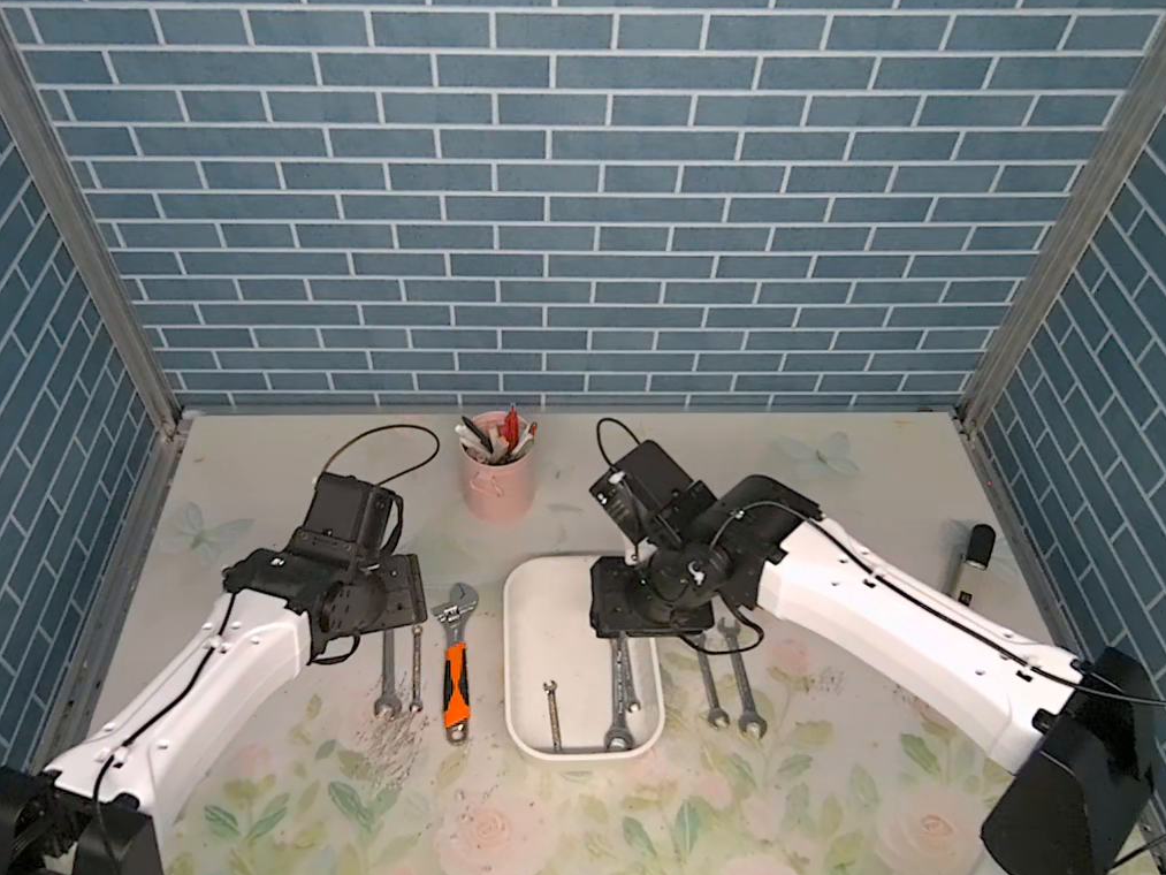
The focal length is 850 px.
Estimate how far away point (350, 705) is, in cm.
94.2
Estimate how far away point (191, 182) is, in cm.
98.8
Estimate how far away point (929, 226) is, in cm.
103.7
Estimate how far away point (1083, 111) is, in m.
0.933
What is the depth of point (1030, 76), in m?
0.904
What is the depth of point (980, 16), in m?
0.855
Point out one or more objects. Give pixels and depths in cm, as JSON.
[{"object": "orange black adjustable wrench", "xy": [463, 600], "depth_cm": 101.9}]
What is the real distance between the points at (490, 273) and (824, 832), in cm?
75.4
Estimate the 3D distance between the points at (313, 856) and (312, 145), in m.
0.760
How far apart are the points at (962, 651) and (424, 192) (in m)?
0.775
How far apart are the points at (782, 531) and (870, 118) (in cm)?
61.0
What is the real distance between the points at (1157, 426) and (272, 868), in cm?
103.2
